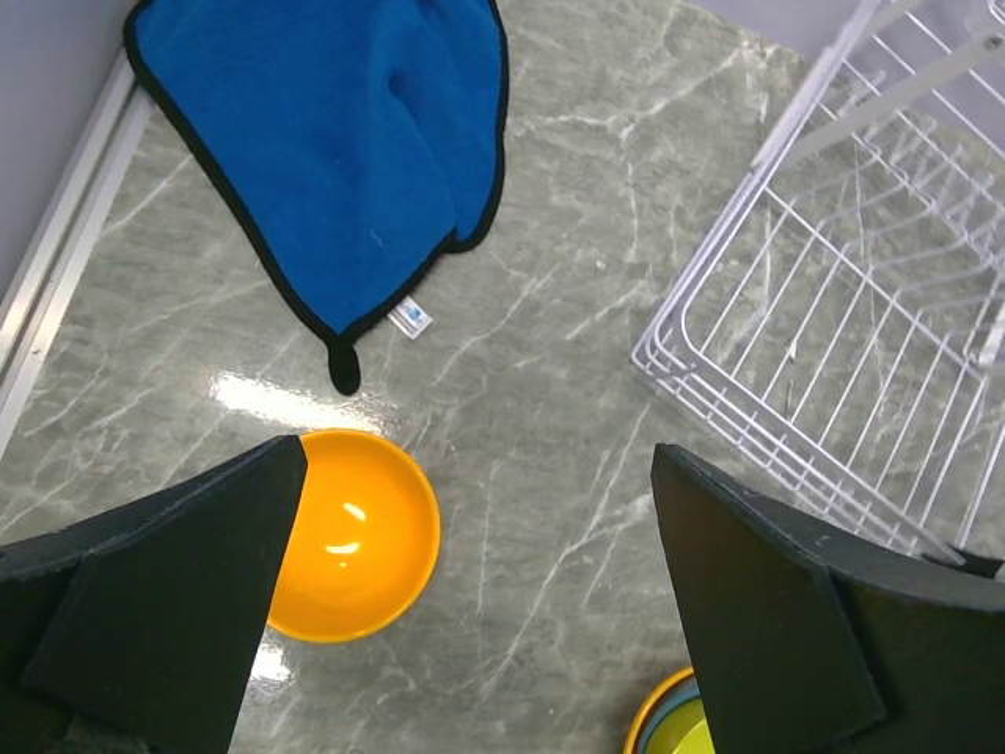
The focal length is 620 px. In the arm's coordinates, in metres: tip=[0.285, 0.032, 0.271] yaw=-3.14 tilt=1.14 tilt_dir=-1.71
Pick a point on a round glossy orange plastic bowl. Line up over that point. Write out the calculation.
Round glossy orange plastic bowl: pixel (365, 541)
Where the gripper would land: (383, 496)
Error right in the picture ≈ -0.009 m
Error up in the picture ≈ -0.026 m
Picture right, in the arm's axes = (cos(yaw), sin(yaw)) = (cos(-3.14), sin(-3.14)) = (-1.000, -0.002)
Picture up, in the arm's axes = (-sin(yaw), cos(yaw)) = (0.002, -1.000)
Move = error right × picture right + error up × picture up = -0.009 × (-1.000, -0.002) + (-0.026) × (0.002, -1.000) = (0.009, 0.026) m
New position = tip + move = (0.285, 0.032) + (0.009, 0.026) = (0.294, 0.058) m
Length of the move = √(0.009² + 0.026²) = 0.028 m
Lined up to begin with (within 0.02 m)? 0.028 ≥ 0.02, so no
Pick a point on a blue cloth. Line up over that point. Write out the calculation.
Blue cloth: pixel (343, 121)
Where the gripper would land: (383, 496)
Error right in the picture ≈ -0.042 m
Error up in the picture ≈ 0.255 m
Picture right, in the arm's axes = (cos(yaw), sin(yaw)) = (cos(-3.14), sin(-3.14)) = (-1.000, -0.002)
Picture up, in the arm's axes = (-sin(yaw), cos(yaw)) = (0.002, -1.000)
Move = error right × picture right + error up × picture up = -0.042 × (-1.000, -0.002) + 0.255 × (0.002, -1.000) = (0.043, -0.255) m
New position = tip + move = (0.285, 0.032) + (0.043, -0.255) = (0.328, -0.223) m
Length of the move = √(0.043² + (-0.255)²) = 0.259 m
Lined up to begin with (within 0.02 m)? 0.259 ≥ 0.02, so no
